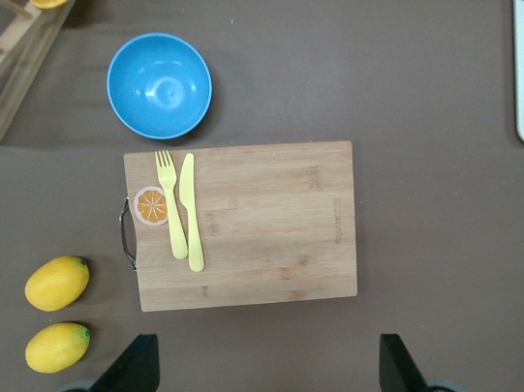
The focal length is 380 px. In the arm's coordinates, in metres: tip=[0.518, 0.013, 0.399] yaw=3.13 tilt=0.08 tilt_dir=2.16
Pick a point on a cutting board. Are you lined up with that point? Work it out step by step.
Cutting board: at (276, 205)
Where the gripper would land: (274, 202)
Offset right in the picture ≈ 0.003 m
Offset up in the picture ≈ -0.006 m
Picture right, in the arm's axes = (cos(yaw), sin(yaw)) = (cos(3.13), sin(3.13)) = (-1.000, 0.012)
Picture up, in the arm's axes = (-sin(yaw), cos(yaw)) = (-0.012, -1.000)
Move = offset right * picture right + offset up * picture up = 0.003 * (-1.000, 0.012) + (-0.006) * (-0.012, -1.000) = (-0.003, 0.006) m
Goal = tip + move = (0.518, 0.013) + (-0.003, 0.006) = (0.515, 0.019) m
Length of the move = sqrt((-0.003)^2 + 0.006^2) = 0.007 m
Lined up (within 0.02 m)? 0.007 < 0.02, so yes
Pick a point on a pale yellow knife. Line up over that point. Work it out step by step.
Pale yellow knife: at (186, 186)
Where the gripper would land: (274, 202)
Offset right in the picture ≈ -0.125 m
Offset up in the picture ≈ 0.028 m
Picture right, in the arm's axes = (cos(yaw), sin(yaw)) = (cos(3.13), sin(3.13)) = (-1.000, 0.012)
Picture up, in the arm's axes = (-sin(yaw), cos(yaw)) = (-0.012, -1.000)
Move = offset right * picture right + offset up * picture up = -0.125 * (-1.000, 0.012) + 0.028 * (-0.012, -1.000) = (0.125, -0.030) m
Goal = tip + move = (0.518, 0.013) + (0.125, -0.030) = (0.643, -0.017) m
Length of the move = sqrt(0.125^2 + (-0.030)^2) = 0.129 m
Lined up before moving (within 0.02 m)? 0.129 >= 0.02, so no
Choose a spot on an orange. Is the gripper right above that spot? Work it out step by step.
Orange: at (149, 201)
Where the gripper would land: (274, 202)
Offset right in the picture ≈ -0.179 m
Offset up in the picture ≈ 0.007 m
Picture right, in the arm's axes = (cos(yaw), sin(yaw)) = (cos(3.13), sin(3.13)) = (-1.000, 0.012)
Picture up, in the arm's axes = (-sin(yaw), cos(yaw)) = (-0.012, -1.000)
Move = offset right * picture right + offset up * picture up = -0.179 * (-1.000, 0.012) + 0.007 * (-0.012, -1.000) = (0.179, -0.009) m
Goal = tip + move = (0.518, 0.013) + (0.179, -0.009) = (0.697, 0.004) m
Length of the move = sqrt(0.179^2 + (-0.009)^2) = 0.179 m
Lined up (within 0.02 m)? 0.179 >= 0.02, so no
